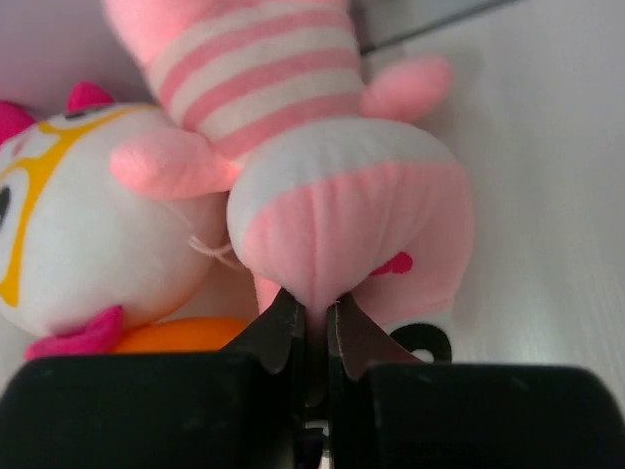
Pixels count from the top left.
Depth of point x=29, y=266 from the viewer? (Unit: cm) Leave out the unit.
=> 14.5
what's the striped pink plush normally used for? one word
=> Play
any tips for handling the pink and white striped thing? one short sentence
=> It's soft and squishy, so squeeze just enough to keep it from slipping.
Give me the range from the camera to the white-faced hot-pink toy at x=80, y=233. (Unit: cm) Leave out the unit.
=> 14.5
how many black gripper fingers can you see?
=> There are two black gripper fingers.
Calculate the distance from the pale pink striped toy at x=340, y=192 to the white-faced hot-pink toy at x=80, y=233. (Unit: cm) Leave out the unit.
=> 10.1
